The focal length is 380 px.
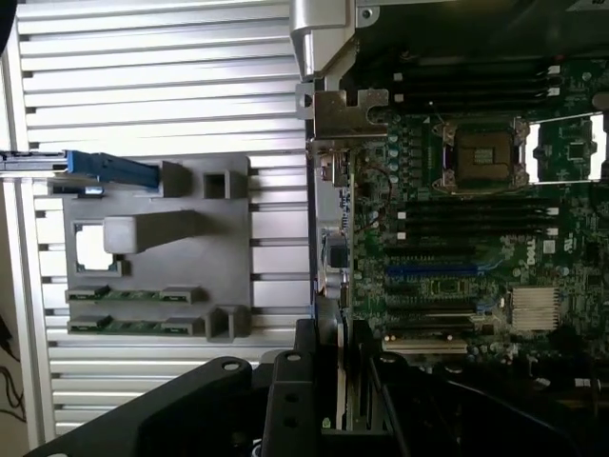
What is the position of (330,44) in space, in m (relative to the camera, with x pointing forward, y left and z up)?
(0.239, -0.017, 0.121)

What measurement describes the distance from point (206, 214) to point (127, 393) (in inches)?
9.48

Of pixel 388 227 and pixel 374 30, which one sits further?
pixel 388 227

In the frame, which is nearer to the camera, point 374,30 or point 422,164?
point 374,30

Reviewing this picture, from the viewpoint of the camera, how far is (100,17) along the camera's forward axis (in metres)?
0.419

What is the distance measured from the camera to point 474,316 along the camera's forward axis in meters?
0.391

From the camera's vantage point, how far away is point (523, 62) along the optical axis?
1.191 ft

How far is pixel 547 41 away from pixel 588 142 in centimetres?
9.7

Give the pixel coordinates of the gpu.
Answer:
(332, 251)

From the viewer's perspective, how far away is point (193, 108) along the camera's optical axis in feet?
1.378

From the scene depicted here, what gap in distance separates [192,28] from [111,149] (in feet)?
0.540

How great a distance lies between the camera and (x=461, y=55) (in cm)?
35.8

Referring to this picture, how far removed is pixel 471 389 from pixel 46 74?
531 mm

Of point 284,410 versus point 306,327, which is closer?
point 284,410

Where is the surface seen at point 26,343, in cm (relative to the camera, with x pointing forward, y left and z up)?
(45.8, 34.4, -13.7)

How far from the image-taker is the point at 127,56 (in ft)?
1.380

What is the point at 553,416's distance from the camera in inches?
3.20

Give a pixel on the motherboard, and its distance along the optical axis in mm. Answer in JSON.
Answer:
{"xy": [457, 248], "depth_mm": 387}

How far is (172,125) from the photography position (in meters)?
0.423
